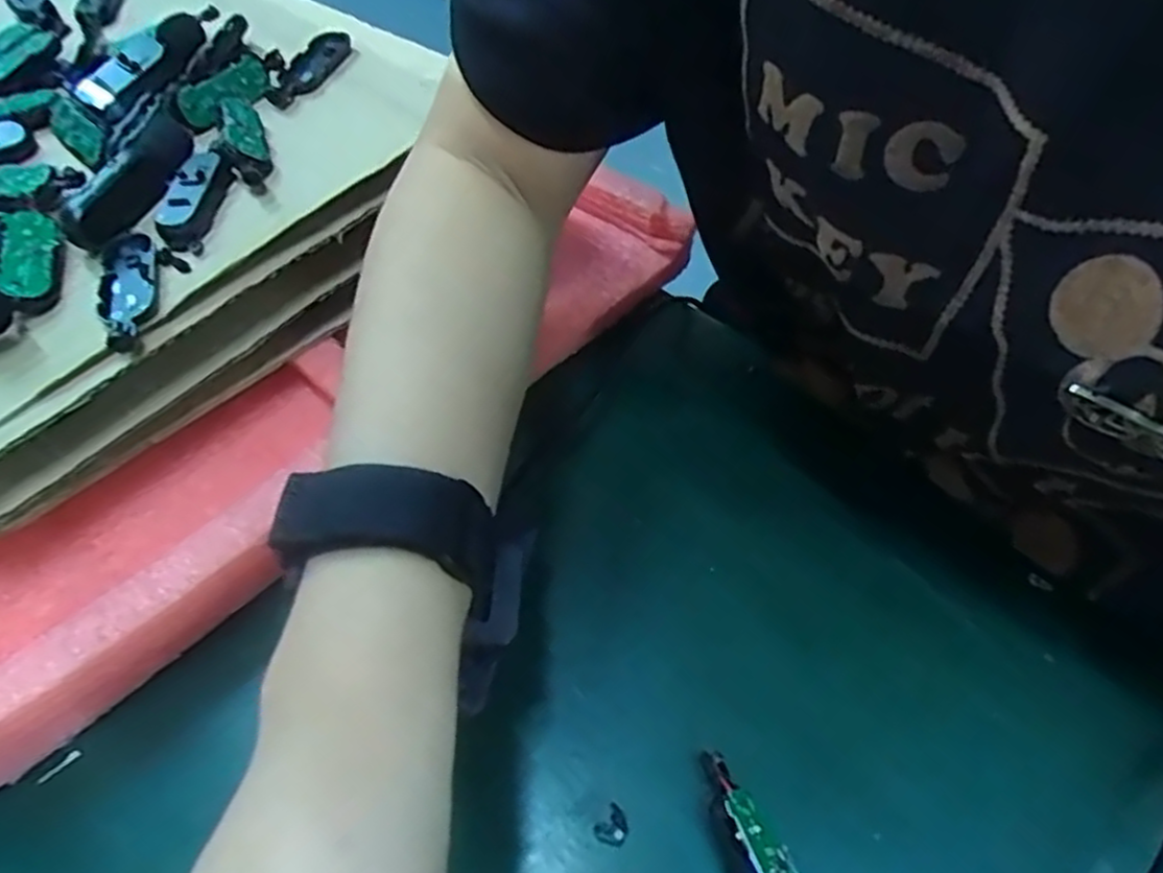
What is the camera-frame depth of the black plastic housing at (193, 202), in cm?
30.3
